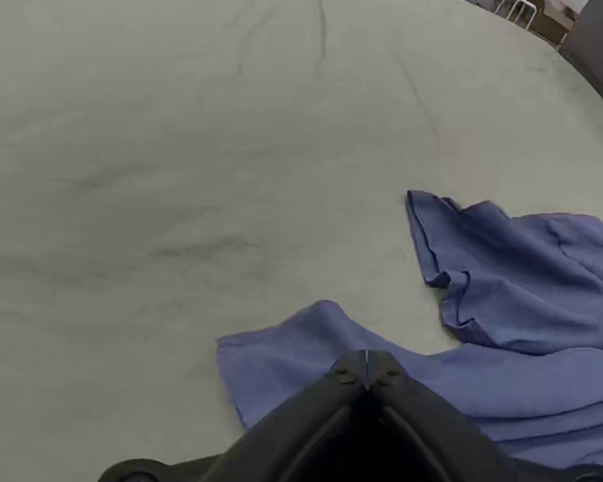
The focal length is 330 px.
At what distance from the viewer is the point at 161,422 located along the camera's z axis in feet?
0.543

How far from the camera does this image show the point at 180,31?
1.229ft

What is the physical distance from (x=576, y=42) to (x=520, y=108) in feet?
2.834

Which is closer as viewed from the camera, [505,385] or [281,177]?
[505,385]

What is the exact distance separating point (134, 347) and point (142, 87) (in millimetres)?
258

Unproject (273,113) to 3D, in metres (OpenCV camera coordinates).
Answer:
(-0.031, -0.125, 0.313)

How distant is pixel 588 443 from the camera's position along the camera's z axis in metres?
0.128

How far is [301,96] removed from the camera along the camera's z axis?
1.099 ft

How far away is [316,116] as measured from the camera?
32.1cm

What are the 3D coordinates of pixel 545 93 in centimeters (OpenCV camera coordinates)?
(50.6, -31.1, 52.3)

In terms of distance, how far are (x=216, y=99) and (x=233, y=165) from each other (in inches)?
3.68

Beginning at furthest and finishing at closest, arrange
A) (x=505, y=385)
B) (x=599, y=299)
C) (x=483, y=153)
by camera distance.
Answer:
(x=483, y=153)
(x=599, y=299)
(x=505, y=385)

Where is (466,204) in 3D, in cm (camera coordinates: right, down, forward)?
(15.9, -3.5, 29.3)

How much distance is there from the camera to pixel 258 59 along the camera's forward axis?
362 millimetres

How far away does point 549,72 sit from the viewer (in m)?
0.631

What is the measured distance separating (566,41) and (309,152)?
1.302 m

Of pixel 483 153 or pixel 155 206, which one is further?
pixel 483 153

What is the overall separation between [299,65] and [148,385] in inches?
14.32

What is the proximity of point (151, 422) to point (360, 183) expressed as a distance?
239 millimetres

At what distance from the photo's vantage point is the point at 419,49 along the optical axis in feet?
1.543

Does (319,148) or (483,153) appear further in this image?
(483,153)

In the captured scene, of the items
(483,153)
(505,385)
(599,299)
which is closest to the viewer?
(505,385)

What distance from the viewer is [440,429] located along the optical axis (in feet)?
0.251
